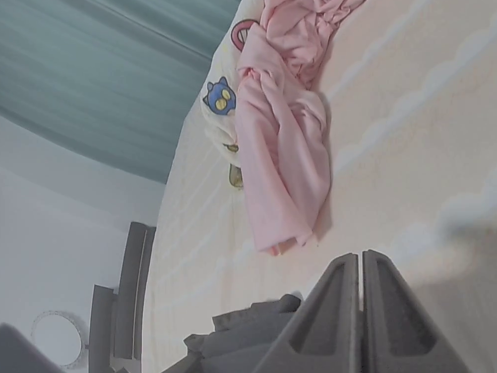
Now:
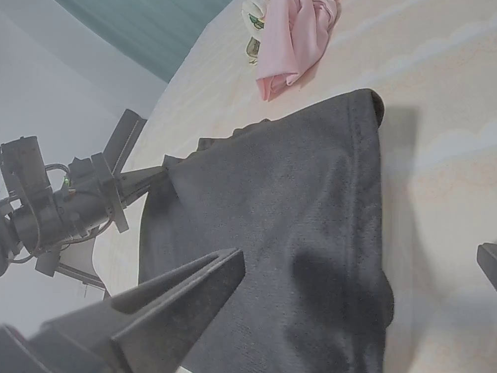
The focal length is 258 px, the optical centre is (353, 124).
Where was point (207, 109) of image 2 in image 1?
[210, 245]
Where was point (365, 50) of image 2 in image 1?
[395, 180]
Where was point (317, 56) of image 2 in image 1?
[324, 191]
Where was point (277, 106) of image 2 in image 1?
[295, 269]
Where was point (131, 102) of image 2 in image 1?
[134, 213]
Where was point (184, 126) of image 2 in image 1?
[192, 261]
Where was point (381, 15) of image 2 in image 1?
[393, 112]
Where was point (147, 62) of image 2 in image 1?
[139, 169]
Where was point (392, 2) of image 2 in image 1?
[402, 87]
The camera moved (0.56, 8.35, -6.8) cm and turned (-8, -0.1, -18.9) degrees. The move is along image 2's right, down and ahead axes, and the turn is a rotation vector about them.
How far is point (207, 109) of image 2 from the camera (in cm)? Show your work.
Match in image 1: (210, 245)
Lens distortion: too large to triangulate
Estimated depth: about 42.7 cm
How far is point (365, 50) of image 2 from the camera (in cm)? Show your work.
Match in image 1: (395, 180)
Lens distortion: small
Without the rotation = (395, 180) rotated by (8, 0.1, 18.9) degrees = (380, 154)
Disparity in y = 154 - 50 = 104 px
Pixels from centre = 154 - 124 = 30 px
Depth = (focal length * move down - pixels from centre * move ahead) / disparity = (258 * 8.35 - 30 * (-6.8)) / 104 = (2154.3 - (-204)) / 104 = 2358.3 / 104 = 22.7 cm
